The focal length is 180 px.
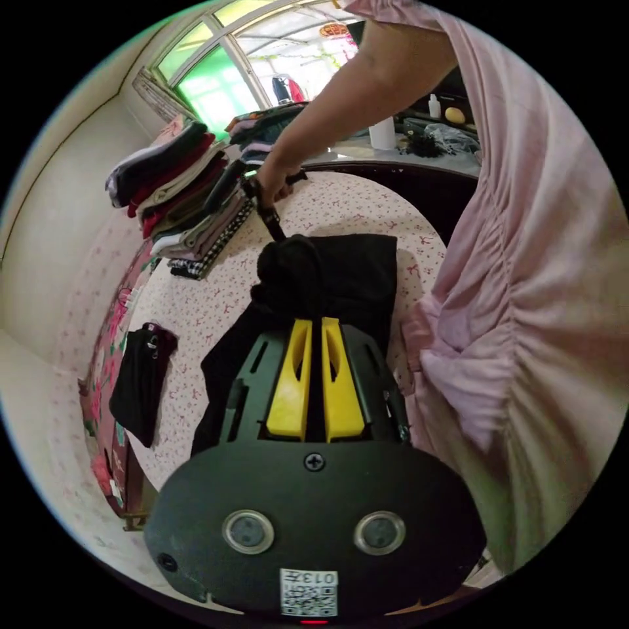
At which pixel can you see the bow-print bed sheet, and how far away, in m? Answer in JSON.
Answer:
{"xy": [215, 308], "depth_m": 0.481}

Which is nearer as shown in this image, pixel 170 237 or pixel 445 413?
pixel 445 413

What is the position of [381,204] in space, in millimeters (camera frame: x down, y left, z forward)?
(-325, -182, 447)

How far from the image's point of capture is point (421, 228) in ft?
1.235

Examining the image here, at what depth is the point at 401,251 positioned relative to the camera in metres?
0.369

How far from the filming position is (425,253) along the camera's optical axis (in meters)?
0.349

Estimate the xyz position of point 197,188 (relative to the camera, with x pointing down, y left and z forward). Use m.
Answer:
(-0.422, 0.386, 0.430)

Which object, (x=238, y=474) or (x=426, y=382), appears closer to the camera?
(x=238, y=474)

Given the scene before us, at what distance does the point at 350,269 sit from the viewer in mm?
351

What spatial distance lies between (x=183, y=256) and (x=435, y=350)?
0.783 metres

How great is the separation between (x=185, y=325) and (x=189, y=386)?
20.6 centimetres

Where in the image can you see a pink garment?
[537,295]

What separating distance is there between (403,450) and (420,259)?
395mm

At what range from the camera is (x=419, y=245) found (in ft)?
1.186

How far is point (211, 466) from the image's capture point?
4.1 cm

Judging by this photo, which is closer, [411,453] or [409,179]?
[411,453]

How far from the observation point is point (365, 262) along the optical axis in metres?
0.346

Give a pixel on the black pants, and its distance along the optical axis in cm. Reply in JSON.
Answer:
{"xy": [354, 275], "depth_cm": 34.4}

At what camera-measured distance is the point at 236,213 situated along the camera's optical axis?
607 millimetres

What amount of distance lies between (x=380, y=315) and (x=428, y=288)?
12.8cm
